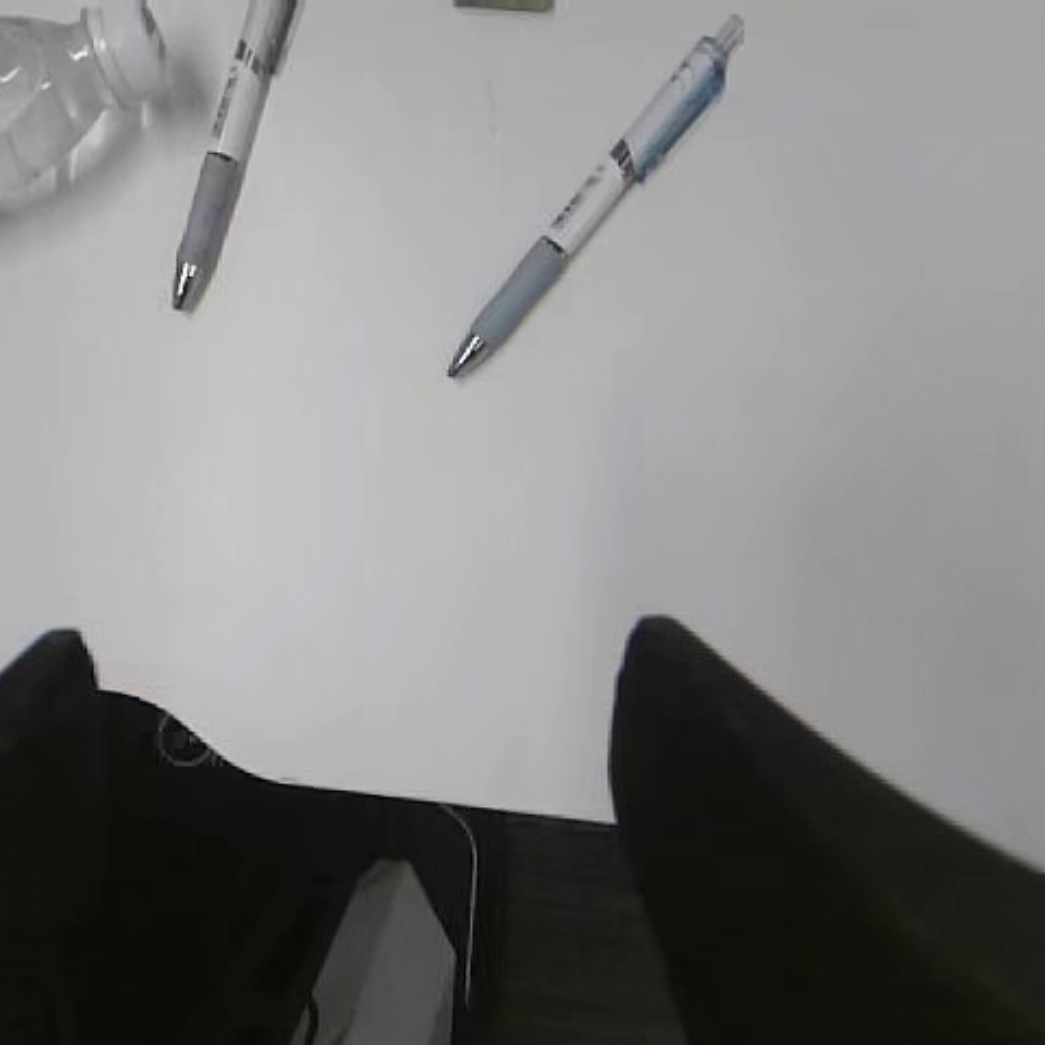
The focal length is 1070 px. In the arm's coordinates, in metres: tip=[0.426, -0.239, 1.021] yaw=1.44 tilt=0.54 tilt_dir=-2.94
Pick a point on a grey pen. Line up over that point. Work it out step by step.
Grey pen: at (697, 81)
Spot straight below the gripper: (482, 613)
Error right in the picture ≈ 0.071 m
Error up in the picture ≈ 0.170 m
Picture right, in the arm's axes = (cos(yaw), sin(yaw)) = (cos(1.44), sin(1.44)) = (0.130, 0.991)
Picture up, in the arm's axes = (-sin(yaw), cos(yaw)) = (-0.991, 0.130)
Move = error right · picture right + error up · picture up = 0.071 · (0.130, 0.991) + 0.170 · (-0.991, 0.130) = (-0.159, 0.092) m
Target = tip + move = (0.426, -0.239) + (-0.159, 0.092) = (0.267, -0.147) m
Length of the move = √((-0.159)² + 0.092²) = 0.184 m
Lined up to begin with (within 0.02 m)? 0.184 ≥ 0.02, so no
